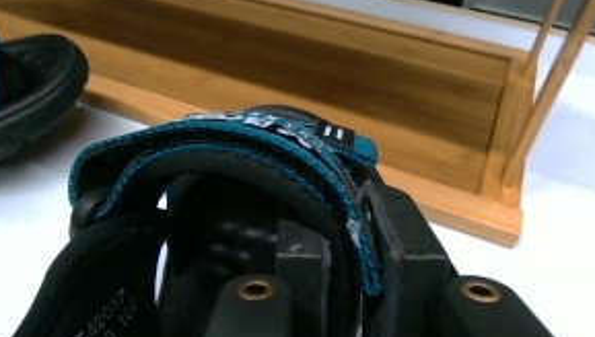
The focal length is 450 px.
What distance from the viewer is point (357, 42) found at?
0.370 m

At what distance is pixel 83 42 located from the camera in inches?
13.44

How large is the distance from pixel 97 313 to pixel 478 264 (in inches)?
6.66

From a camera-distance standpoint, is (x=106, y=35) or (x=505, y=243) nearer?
(x=505, y=243)

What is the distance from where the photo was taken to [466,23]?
0.439 meters

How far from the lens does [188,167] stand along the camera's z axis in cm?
8.2

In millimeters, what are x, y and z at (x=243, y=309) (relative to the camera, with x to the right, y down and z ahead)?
(-8, 20, 62)

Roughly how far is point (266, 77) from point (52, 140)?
0.463 ft

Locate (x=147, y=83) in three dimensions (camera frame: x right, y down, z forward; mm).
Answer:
(-100, -57, 300)

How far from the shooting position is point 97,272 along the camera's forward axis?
8.4 centimetres

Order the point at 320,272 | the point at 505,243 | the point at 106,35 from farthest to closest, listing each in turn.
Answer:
the point at 106,35
the point at 505,243
the point at 320,272

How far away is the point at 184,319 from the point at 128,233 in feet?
0.075

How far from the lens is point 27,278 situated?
18.2cm

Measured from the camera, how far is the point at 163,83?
0.302 m

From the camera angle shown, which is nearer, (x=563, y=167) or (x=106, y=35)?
(x=563, y=167)

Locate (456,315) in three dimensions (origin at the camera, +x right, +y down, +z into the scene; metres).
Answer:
(0.022, 0.020, 0.061)

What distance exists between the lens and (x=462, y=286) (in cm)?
6.7

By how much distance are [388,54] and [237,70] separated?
0.120 m

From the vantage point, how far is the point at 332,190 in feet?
0.264

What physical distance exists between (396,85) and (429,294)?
264 mm

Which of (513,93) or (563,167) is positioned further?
(513,93)

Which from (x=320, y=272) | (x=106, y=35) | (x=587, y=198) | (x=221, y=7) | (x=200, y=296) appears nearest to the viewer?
(x=320, y=272)

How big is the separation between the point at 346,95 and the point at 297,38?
0.094 metres
